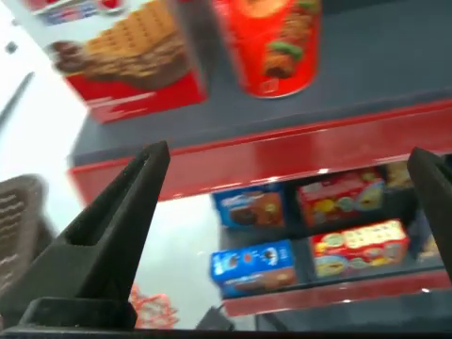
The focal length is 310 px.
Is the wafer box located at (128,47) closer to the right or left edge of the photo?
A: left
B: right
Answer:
A
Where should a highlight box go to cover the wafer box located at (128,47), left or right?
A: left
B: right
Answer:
A
